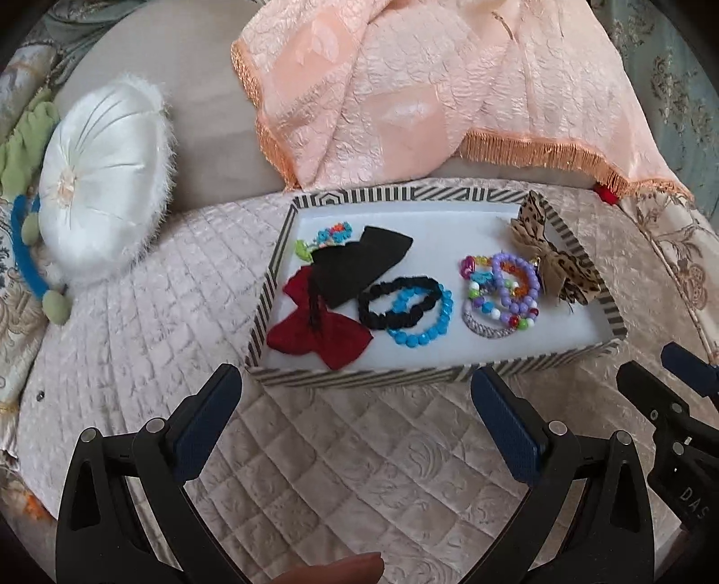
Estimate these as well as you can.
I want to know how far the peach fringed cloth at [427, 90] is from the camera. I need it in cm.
roughly 29.5 cm

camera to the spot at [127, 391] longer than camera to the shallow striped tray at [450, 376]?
yep

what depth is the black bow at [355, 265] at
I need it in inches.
roughly 9.6 in

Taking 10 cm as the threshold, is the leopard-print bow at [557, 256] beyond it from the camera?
yep

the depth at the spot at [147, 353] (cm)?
roughly 23.8 cm

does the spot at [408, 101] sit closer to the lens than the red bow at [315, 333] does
nope

